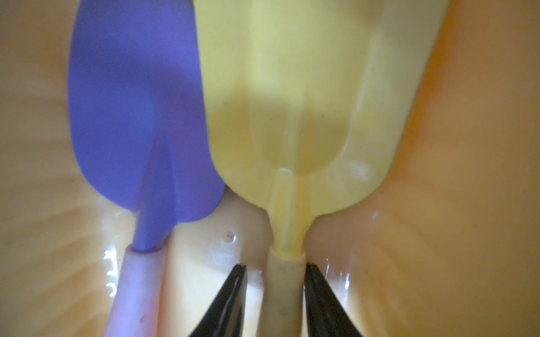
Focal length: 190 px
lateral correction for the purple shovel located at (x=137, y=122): left
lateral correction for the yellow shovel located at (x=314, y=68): right
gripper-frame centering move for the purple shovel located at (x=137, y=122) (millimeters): 56 to the left, 68 up
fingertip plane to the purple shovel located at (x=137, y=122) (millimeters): 16
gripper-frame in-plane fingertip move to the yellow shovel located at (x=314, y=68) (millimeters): 15 to the right, 87 up
